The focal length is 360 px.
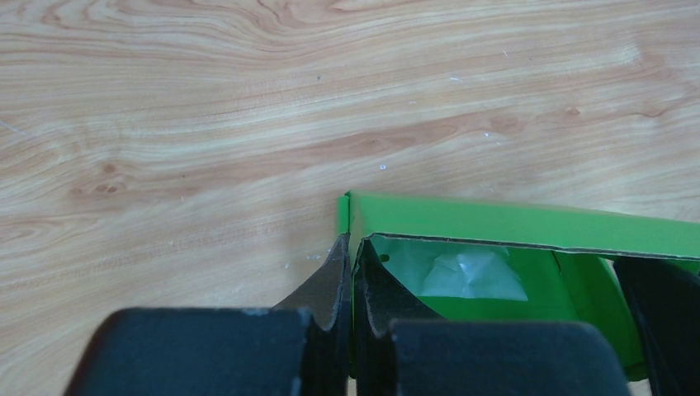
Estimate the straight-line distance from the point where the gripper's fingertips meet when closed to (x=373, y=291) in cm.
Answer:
6.2

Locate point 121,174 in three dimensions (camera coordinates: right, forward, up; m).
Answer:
(-0.123, 0.185, 0.014)

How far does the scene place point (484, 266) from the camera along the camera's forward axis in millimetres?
176

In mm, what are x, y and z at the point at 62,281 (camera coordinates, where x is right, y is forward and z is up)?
(-143, 172, -39)

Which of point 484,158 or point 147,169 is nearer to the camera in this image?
point 147,169

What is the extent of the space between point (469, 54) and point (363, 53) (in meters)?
0.068

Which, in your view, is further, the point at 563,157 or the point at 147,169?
the point at 563,157

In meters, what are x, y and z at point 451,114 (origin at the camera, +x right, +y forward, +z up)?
(0.058, 0.217, 0.053)

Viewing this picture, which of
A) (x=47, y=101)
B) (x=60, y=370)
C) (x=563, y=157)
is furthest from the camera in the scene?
(x=563, y=157)

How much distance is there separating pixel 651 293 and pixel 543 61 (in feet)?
0.530

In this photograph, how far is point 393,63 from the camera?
218 mm

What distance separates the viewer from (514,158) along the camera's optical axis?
21.7 centimetres

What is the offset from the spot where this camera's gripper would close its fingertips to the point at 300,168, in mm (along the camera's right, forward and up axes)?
(-29, 49, 35)

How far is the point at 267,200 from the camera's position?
19.2 cm

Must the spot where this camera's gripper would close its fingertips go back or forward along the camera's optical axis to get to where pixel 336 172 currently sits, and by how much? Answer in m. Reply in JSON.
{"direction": "forward", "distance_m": 0.051}

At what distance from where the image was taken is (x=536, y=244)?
0.304ft

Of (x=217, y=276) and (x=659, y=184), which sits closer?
(x=217, y=276)

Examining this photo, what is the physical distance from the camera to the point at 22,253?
6.76 inches

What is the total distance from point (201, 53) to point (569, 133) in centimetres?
23.0

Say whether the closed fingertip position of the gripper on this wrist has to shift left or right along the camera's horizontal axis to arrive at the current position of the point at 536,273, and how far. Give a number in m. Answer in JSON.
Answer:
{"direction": "right", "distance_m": 0.090}

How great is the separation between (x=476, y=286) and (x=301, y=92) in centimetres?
14.2

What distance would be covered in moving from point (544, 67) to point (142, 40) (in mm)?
247

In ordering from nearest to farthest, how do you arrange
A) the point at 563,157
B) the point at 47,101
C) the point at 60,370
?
the point at 60,370, the point at 47,101, the point at 563,157

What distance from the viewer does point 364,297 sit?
0.084 meters

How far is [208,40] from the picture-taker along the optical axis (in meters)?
0.204

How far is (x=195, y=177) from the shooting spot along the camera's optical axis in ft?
0.622

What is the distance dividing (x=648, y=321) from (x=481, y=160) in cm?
11.2
